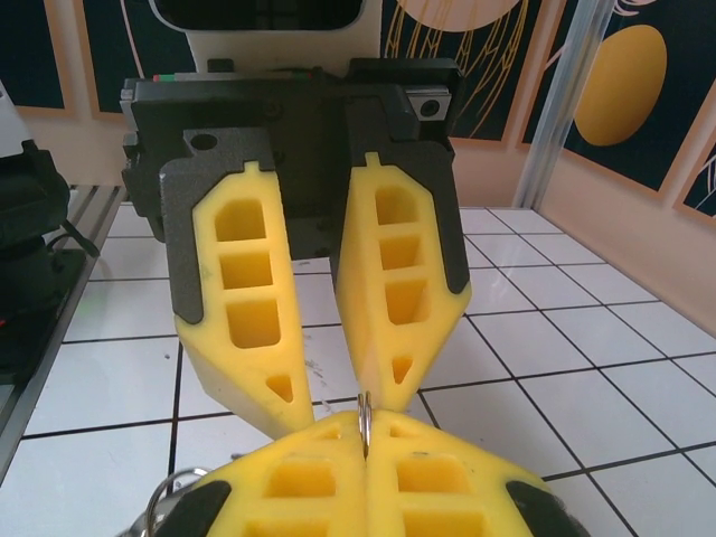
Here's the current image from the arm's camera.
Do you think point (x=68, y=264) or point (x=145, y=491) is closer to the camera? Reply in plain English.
Point (x=145, y=491).
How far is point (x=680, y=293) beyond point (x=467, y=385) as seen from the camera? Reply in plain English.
Roughly 0.206 m.
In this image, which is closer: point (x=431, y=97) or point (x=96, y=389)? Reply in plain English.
Point (x=431, y=97), I think.
